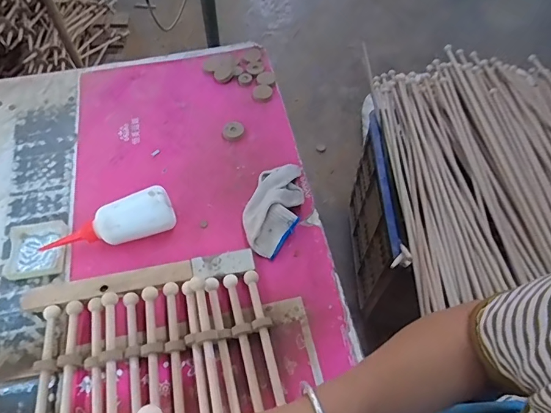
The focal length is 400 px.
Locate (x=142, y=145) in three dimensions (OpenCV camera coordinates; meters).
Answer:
(-0.219, -0.101, 0.649)

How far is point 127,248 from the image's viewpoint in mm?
558

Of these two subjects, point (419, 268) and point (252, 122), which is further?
point (419, 268)

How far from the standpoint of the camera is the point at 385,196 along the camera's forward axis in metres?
0.915

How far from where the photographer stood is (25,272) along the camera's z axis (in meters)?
0.525

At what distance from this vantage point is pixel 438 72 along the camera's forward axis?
3.413 feet

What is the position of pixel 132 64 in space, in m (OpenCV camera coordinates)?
(-0.271, -0.270, 0.752)

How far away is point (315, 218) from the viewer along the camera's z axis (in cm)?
57.3

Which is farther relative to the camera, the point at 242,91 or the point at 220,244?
the point at 242,91

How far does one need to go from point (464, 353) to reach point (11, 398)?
49.0 cm

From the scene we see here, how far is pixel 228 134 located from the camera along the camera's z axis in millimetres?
653

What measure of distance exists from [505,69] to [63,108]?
1049 mm

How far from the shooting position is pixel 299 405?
0.317m

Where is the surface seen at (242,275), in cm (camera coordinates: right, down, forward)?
(-4.3, 9.0, 51.6)

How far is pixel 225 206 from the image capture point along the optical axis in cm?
59.0

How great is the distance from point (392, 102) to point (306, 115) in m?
0.512

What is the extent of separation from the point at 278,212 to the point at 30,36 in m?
1.028

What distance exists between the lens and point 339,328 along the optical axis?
0.490 metres

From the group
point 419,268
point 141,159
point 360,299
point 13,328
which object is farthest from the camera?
point 360,299

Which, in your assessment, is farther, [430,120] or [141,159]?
[430,120]

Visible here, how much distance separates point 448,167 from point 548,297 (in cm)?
66.3

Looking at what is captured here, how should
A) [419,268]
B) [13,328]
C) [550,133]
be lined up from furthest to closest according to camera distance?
[550,133] > [419,268] > [13,328]

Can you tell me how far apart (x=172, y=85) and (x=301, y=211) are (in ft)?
1.150
